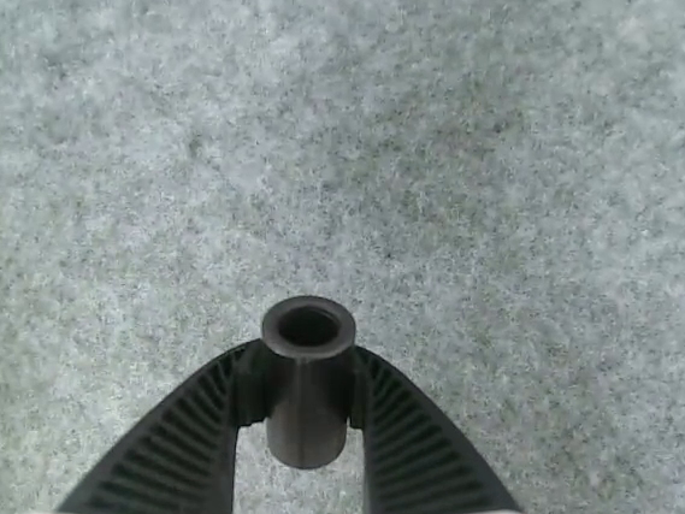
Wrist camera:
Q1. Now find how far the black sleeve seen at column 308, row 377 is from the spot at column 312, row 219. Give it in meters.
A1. about 0.096 meters

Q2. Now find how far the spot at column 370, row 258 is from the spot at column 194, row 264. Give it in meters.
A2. about 0.066 meters

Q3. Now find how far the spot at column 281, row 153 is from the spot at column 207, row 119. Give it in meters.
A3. about 0.031 meters

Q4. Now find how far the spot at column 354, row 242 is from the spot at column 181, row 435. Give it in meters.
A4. about 0.111 meters

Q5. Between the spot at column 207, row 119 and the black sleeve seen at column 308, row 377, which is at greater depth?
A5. the spot at column 207, row 119

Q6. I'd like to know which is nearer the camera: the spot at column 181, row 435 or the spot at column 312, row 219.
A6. the spot at column 181, row 435

